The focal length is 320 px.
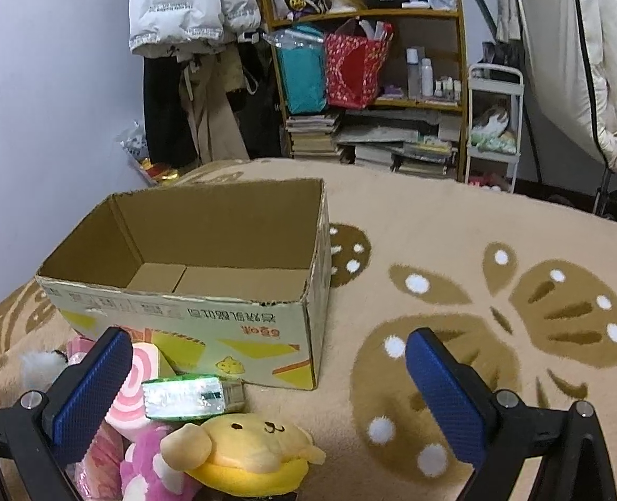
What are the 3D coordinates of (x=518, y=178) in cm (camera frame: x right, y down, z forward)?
(92.9, -29.7, 117.5)

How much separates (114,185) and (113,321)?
1208 mm

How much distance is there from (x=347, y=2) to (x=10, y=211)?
4.681 ft

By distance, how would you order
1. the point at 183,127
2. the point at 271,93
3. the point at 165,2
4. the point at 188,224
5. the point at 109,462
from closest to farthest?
1. the point at 109,462
2. the point at 188,224
3. the point at 165,2
4. the point at 183,127
5. the point at 271,93

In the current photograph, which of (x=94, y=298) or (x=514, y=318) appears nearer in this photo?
(x=94, y=298)

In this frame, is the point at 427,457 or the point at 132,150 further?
the point at 132,150

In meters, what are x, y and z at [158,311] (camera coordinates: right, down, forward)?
(-0.098, 0.042, 0.197)

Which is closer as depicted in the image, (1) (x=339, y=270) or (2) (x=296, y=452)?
(2) (x=296, y=452)

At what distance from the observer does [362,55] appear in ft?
2.88

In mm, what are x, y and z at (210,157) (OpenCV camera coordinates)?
(-392, -376, 1234)

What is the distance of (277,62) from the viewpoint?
102.7 cm

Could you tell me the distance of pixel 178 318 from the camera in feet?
0.65

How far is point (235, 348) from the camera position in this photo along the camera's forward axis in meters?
0.21

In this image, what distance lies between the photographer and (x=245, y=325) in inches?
7.60

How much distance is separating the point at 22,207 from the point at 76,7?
0.83 metres

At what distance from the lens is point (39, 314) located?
33.4cm

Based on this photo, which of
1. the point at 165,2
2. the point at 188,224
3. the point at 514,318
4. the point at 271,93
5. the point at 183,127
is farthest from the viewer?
the point at 271,93

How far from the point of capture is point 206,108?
44.15 inches

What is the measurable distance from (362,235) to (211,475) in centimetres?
32.0

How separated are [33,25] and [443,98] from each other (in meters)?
1.53

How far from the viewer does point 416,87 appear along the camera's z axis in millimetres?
1013

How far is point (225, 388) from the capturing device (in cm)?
19.1

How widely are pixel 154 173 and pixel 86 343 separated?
3.724 ft
